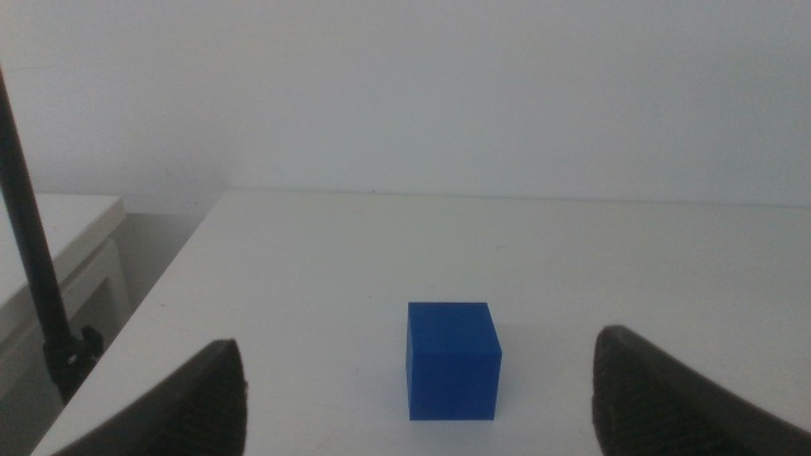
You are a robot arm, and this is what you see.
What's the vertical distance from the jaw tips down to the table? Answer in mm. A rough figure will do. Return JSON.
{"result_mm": 181}

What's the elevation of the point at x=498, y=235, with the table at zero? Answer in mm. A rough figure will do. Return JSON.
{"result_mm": 0}

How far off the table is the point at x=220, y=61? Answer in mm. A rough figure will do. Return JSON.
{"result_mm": 146}

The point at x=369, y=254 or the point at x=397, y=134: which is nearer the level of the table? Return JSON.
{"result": "point at x=369, y=254"}

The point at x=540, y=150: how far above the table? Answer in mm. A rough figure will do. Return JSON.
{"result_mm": 60}

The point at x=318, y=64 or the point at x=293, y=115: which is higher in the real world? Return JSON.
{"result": "point at x=318, y=64"}

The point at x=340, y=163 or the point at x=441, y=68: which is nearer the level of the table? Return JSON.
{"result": "point at x=340, y=163"}

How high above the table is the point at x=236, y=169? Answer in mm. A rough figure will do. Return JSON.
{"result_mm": 28}

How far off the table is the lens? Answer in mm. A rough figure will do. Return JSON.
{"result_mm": 260}

